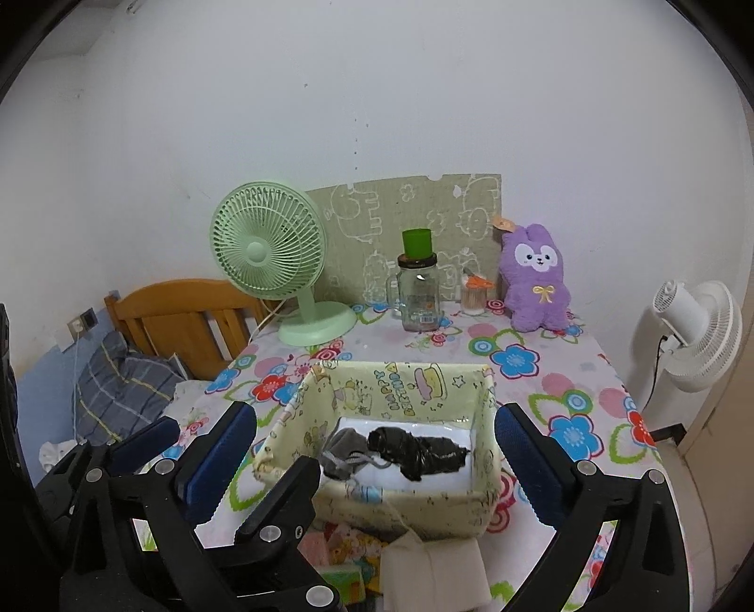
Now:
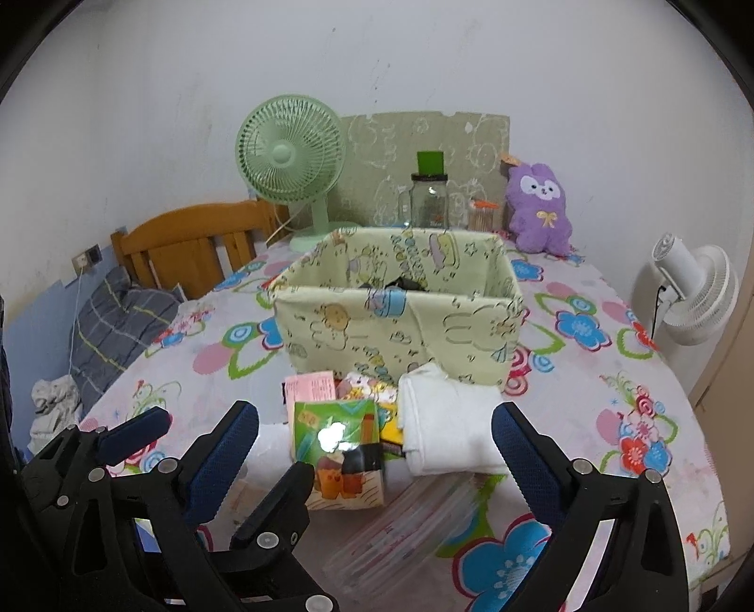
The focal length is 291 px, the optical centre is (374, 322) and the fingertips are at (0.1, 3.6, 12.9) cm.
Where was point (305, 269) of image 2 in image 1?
[287, 427]
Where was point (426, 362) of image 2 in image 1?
[407, 529]
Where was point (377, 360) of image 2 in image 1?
[363, 520]
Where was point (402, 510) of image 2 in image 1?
out of view
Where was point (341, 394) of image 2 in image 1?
[333, 547]
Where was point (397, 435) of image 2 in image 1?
[380, 591]
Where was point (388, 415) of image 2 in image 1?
[373, 571]
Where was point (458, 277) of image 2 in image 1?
[446, 407]
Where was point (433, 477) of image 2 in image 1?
out of view
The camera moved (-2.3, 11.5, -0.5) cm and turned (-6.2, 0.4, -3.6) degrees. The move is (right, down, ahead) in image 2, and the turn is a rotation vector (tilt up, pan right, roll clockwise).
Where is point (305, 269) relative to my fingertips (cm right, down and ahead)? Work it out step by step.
In image 1: (287, 427)
Lens distortion: too large to triangulate
Estimated depth: about 26.4 cm
Right of the camera: about -6.5 cm
Down from the camera: about -5.0 cm
Offset = (right, down, depth) - fingertips = (-6.5, -5.0, 26.4) - (0.1, 3.6, 12.9) = (-6.6, -8.6, 13.5) cm
Is that point where the fingertips would close? no
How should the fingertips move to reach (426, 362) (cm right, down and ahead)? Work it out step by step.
In image 1: (407, 529)
Lens distortion: too large to triangulate
Estimated depth: about 21.7 cm
Right of the camera = (x - centre x) * depth / focal length = (426 - 374) * 21.7 / 291 = 3.9 cm
Down from the camera = (y - centre y) * depth / focal length = (362 - 322) * 21.7 / 291 = 3.0 cm
Offset = (right, down, depth) - fingertips = (3.9, 3.0, 21.7) - (0.1, 3.6, 12.9) = (3.8, -0.6, 8.8) cm
Is that point where the fingertips would close? no
